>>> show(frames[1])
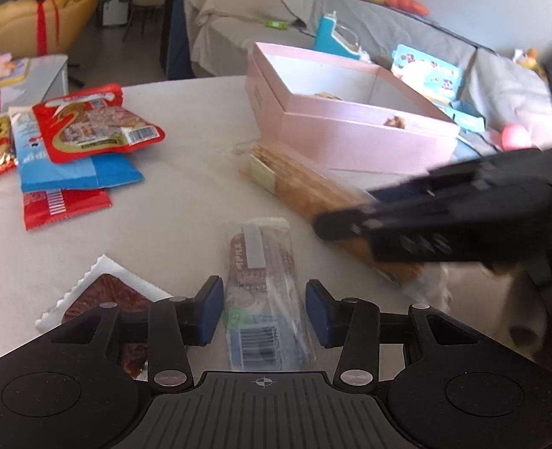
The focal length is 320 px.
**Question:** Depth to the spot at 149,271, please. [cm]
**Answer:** 16.8

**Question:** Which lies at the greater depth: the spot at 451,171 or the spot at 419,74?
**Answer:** spot at 419,74

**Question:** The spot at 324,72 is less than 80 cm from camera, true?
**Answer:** Yes

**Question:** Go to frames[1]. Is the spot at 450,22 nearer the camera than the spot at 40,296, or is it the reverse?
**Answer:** spot at 40,296

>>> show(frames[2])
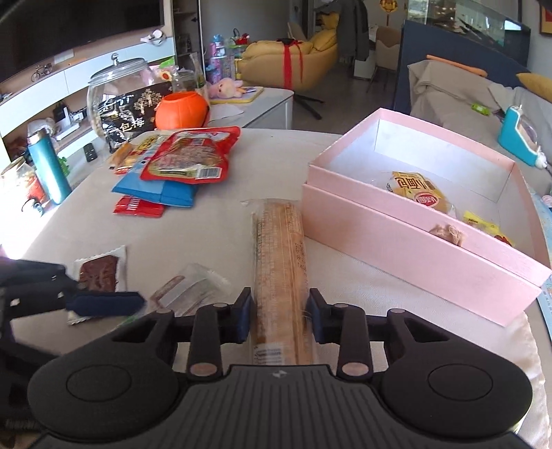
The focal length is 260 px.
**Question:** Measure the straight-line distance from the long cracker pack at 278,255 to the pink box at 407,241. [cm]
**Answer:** 8.7

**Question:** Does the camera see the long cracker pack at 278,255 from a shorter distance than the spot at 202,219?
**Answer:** Yes

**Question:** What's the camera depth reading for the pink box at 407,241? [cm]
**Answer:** 15.8

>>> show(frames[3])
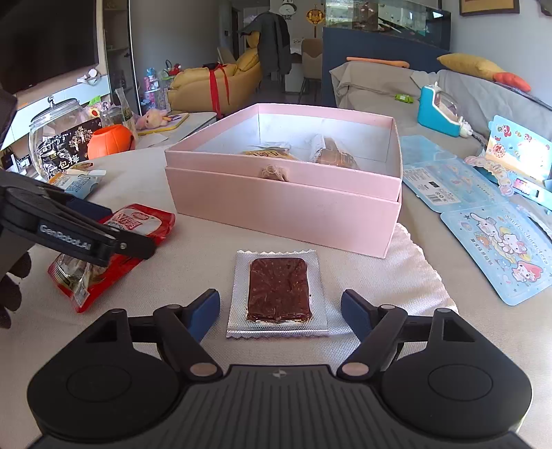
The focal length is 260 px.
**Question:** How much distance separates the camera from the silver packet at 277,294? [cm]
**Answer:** 16.6

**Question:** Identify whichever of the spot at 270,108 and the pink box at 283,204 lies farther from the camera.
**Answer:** spot at 270,108

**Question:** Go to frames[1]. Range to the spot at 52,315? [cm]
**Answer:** 13.0

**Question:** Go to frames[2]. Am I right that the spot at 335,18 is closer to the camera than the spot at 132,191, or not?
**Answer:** No

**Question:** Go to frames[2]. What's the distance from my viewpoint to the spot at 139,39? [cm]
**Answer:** 146.3

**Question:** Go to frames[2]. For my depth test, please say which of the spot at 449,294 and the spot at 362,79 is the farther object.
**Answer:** spot at 362,79

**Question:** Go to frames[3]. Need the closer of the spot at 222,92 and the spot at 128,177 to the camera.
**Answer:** spot at 128,177

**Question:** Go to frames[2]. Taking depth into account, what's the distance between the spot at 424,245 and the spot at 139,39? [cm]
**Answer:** 247.1

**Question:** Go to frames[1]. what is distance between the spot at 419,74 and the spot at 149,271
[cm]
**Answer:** 113.1

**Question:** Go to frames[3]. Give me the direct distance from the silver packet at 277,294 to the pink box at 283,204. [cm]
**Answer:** 6.6

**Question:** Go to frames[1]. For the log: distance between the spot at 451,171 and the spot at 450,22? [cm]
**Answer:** 143.8

